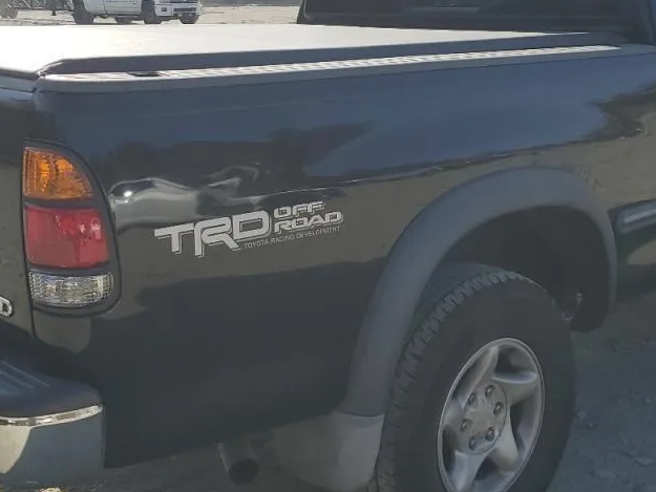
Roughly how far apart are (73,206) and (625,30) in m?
2.27

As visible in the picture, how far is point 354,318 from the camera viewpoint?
2.66 m

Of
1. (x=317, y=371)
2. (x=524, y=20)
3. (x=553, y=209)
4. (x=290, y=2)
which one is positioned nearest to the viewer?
(x=317, y=371)

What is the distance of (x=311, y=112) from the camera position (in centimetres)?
248

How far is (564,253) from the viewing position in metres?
3.45

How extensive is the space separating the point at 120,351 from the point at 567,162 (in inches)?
62.2

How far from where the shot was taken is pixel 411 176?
271 centimetres

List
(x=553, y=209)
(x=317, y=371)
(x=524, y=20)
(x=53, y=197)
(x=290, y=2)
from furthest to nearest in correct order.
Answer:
(x=290, y=2)
(x=524, y=20)
(x=553, y=209)
(x=317, y=371)
(x=53, y=197)

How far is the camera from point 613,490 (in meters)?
3.59

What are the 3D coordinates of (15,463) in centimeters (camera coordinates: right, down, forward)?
(-67, 47, 226)

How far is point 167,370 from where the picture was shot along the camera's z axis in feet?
7.63

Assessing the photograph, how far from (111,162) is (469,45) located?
4.40ft

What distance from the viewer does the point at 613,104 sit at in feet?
10.8

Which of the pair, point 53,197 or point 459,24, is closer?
point 53,197

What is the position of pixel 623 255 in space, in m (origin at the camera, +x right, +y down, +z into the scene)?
(1.02, 0.03, 3.53)

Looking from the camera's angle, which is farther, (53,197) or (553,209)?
(553,209)

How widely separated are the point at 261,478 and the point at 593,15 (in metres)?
2.07

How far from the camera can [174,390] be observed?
2353 millimetres

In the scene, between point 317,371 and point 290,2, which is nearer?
point 317,371

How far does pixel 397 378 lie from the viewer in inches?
112

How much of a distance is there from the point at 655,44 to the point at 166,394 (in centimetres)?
220

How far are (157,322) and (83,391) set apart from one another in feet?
0.70

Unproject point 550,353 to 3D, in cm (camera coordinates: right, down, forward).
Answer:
(70, 33, 324)
